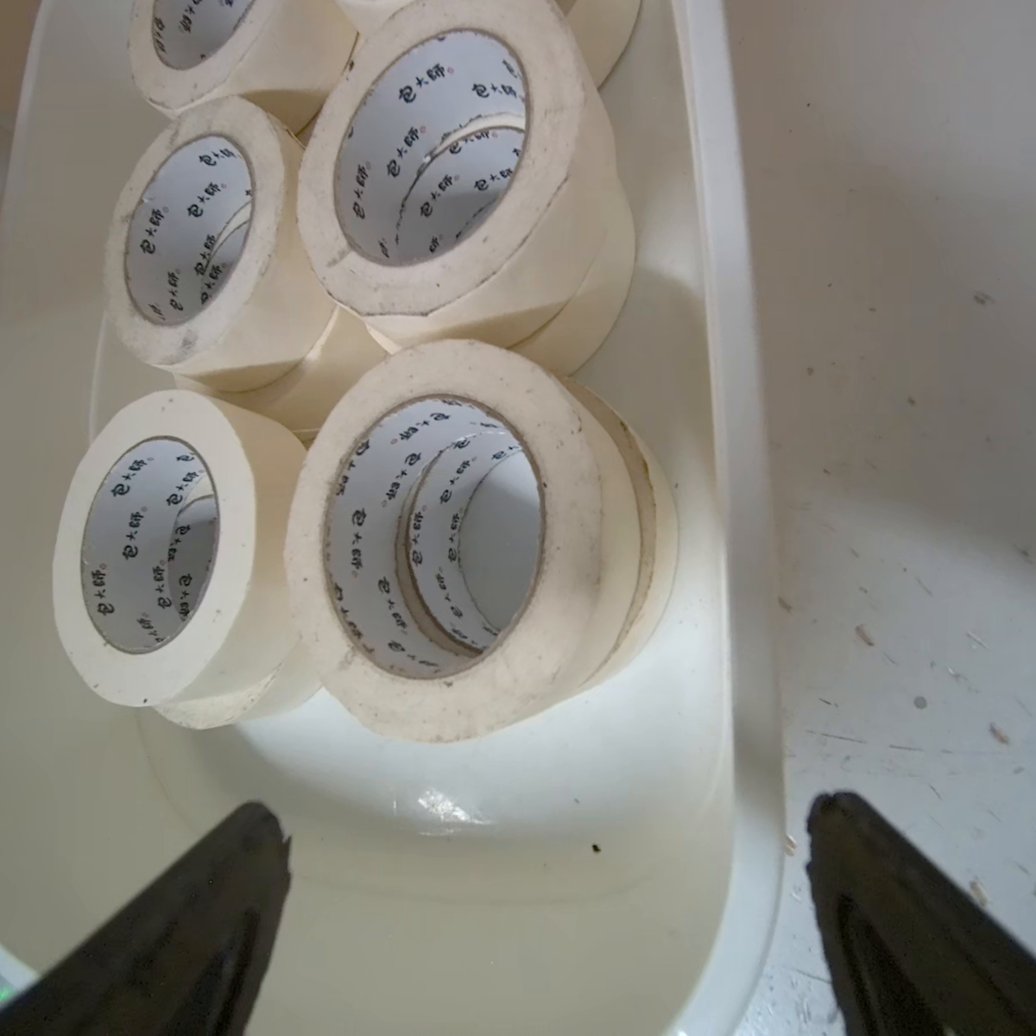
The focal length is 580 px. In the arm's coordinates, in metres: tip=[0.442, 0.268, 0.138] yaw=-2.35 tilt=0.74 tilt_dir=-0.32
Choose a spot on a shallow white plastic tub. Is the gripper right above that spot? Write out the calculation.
Shallow white plastic tub: at (537, 875)
Going straight down, the gripper lands at: (674, 730)
Gap right in the image: about -0.054 m
Gap up in the image: about -0.053 m
Image right, in the arm's axes = (cos(yaw), sin(yaw)) = (cos(-2.35), sin(-2.35)) = (-0.703, -0.711)
Image up, in the arm's axes = (-sin(yaw), cos(yaw)) = (0.711, -0.703)
Move = gap right * image right + gap up * image up = -0.054 * (-0.703, -0.711) + (-0.053) * (0.711, -0.703) = (0.000, 0.076) m
Target = tip + move = (0.442, 0.268) + (0.000, 0.076) = (0.442, 0.344) m
Distance to move = sqrt(0.000^2 + 0.076^2) = 0.076 m
Lined up (within 0.02 m)? 0.076 >= 0.02, so no
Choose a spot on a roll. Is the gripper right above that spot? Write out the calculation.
Roll: at (480, 523)
Going straight down, the gripper lands at: (674, 730)
Gap right in the image: about -0.076 m
Gap up in the image: about 0.073 m
Image right, in the arm's axes = (cos(yaw), sin(yaw)) = (cos(-2.35), sin(-2.35)) = (-0.703, -0.711)
Image up, in the arm's axes = (-sin(yaw), cos(yaw)) = (0.711, -0.703)
Move = gap right * image right + gap up * image up = -0.076 * (-0.703, -0.711) + 0.073 * (0.711, -0.703) = (0.105, 0.003) m
Target = tip + move = (0.442, 0.268) + (0.105, 0.003) = (0.547, 0.271) m
Distance to move = sqrt(0.105^2 + 0.003^2) = 0.105 m
Lined up (within 0.02 m)? 0.105 >= 0.02, so no
